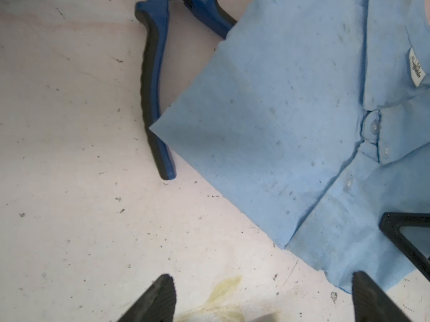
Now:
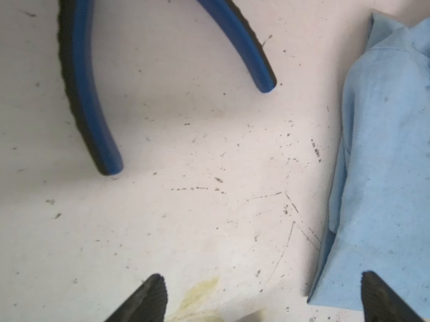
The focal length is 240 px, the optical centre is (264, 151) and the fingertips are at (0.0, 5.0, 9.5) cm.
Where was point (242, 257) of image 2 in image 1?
[262, 260]
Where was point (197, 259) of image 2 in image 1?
[224, 258]
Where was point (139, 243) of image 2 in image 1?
[179, 239]
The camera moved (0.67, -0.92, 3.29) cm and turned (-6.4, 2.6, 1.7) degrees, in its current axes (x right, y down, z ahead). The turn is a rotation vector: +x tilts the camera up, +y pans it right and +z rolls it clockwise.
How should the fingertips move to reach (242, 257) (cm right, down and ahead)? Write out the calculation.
Same point in image 1: (262, 260)
Lens distortion: small
Without the rotation = (262, 260) rotated by (6.4, -2.6, -1.7) degrees = (254, 229)
Disparity in y = 229 - 257 = -28 px
Pixels from centre = 229 - 151 = 78 px
Depth = (focal length · move down - pixels from centre · move ahead) / disparity = (240 · (-0.92) - 78 · 3.29) / (-28) = (-220.8 - 256.62) / (-28) = -477.42 / (-28) = 17.1 cm
Right of the camera ≈ -1.5 cm
Down from the camera ≈ 7.0 cm
From the fingertips = (right, down, depth) - fingertips = (-1.5, 7.0, 17.1) - (0.0, 5.0, 9.5) = (-1.5, 2.0, 7.6) cm
Would the fingertips close on that exact spot? no
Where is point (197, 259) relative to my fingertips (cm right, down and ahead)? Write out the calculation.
Same point in image 1: (224, 258)
Lens distortion: small
Without the rotation = (224, 258) rotated by (6.4, -2.6, -1.7) degrees = (217, 229)
Disparity in y = 229 - 259 = -30 px
Pixels from centre = 229 - 151 = 78 px
Depth = (focal length · move down - pixels from centre · move ahead) / disparity = (240 · (-0.92) - 78 · 3.29) / (-30) = (-220.8 - 256.62) / (-30) = -477.42 / (-30) = 15.9 cm
Right of the camera ≈ -4.4 cm
Down from the camera ≈ 6.7 cm
From the fingertips = (right, down, depth) - fingertips = (-4.4, 6.7, 15.9) - (0.0, 5.0, 9.5) = (-4.4, 1.7, 6.4) cm
Would the fingertips close on that exact spot? no
